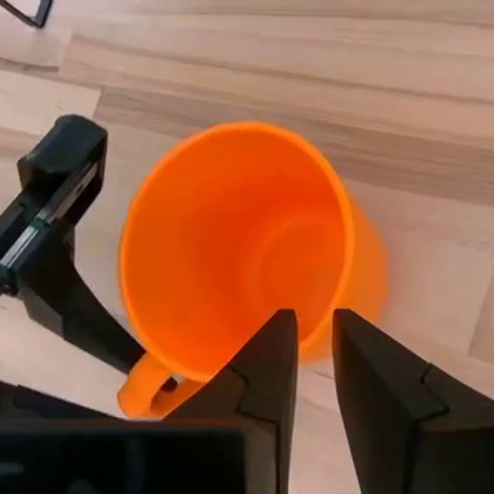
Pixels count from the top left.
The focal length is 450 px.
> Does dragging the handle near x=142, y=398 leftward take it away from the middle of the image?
yes
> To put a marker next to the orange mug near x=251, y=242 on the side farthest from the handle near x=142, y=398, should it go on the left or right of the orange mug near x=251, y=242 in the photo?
right
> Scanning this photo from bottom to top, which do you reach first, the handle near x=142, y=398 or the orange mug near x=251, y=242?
the handle
